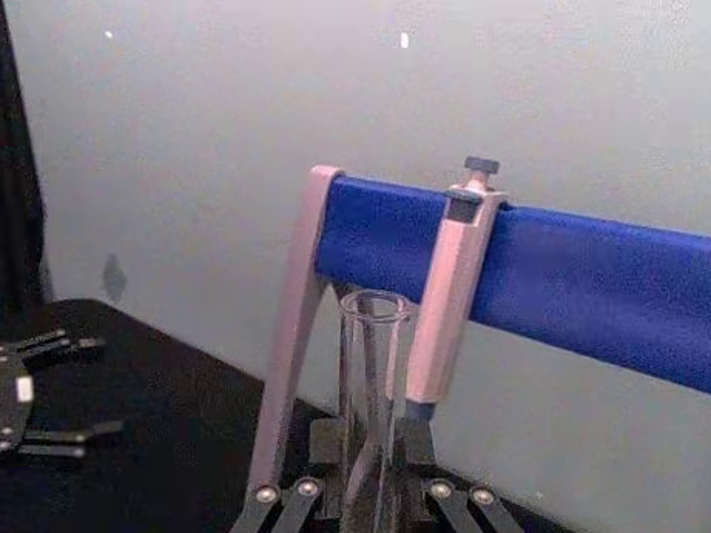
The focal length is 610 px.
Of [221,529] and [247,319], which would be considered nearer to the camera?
[221,529]

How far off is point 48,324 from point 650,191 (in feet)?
2.423

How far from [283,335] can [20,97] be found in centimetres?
72.3

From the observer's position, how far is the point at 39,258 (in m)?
0.976

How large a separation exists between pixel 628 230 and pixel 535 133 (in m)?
0.149

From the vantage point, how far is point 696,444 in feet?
1.340

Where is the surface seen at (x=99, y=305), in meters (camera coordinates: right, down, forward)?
(-0.368, 0.056, 0.864)

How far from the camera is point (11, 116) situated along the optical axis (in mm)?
885

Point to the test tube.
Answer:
(372, 401)

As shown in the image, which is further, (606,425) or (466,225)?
(606,425)

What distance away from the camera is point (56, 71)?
818 millimetres

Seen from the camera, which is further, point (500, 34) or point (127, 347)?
point (127, 347)

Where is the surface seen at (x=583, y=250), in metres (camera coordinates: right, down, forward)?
(0.115, -0.008, 0.307)

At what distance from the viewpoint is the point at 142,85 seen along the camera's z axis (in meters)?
0.702

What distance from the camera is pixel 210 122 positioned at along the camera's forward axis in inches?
25.31

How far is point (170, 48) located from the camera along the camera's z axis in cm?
65.5

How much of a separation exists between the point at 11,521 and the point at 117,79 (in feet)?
1.660

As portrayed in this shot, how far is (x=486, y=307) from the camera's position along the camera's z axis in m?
0.338
